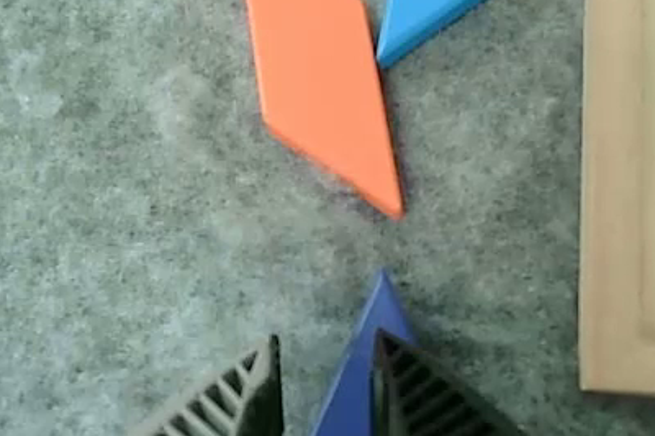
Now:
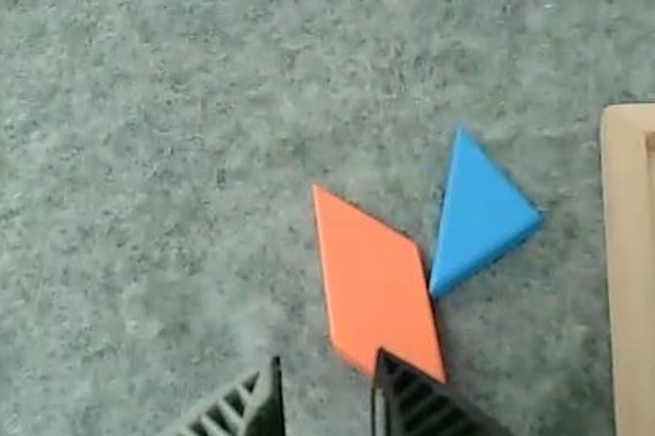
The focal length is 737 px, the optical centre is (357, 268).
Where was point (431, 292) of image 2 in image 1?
[379, 60]
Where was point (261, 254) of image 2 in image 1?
[178, 16]
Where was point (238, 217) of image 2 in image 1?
out of view
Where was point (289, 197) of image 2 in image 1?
out of view
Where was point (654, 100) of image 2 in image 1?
out of view
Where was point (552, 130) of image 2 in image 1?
out of view
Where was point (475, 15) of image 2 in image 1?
out of view
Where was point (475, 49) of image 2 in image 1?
out of view
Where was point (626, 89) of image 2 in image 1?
out of view
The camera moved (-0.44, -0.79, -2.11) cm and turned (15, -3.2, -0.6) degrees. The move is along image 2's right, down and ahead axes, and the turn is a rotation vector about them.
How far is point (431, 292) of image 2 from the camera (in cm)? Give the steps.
Same point in image 1: (379, 60)
Lens distortion: small
With the camera's turn undone = (379, 60) rotated by (-15, 3.2, 0.6) degrees = (420, 258)
Parallax in y = 258 - 292 = -34 px
Pixels from centre = 258 - 268 = -10 px
Depth = (focal length * move down - pixels from centre * move ahead) / parallax = (737 * (-0.79) - (-10) * (-2.11)) / (-34) = (-582.23 - 21.1) / (-34) = -603.33 / (-34) = 17.7 cm
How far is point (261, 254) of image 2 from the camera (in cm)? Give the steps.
Same point in image 1: (178, 16)
Lens distortion: small
With the camera's turn undone = (178, 16) rotated by (-15, 3.2, 0.6) degrees = (231, 218)
Parallax in y = 218 - 254 = -36 px
Pixels from centre = 218 - 268 = -50 px
Depth = (focal length * move down - pixels from centre * move ahead) / parallax = (737 * (-0.79) - (-50) * (-2.11)) / (-36) = (-582.23 - 105.5) / (-36) = -687.73 / (-36) = 19.1 cm
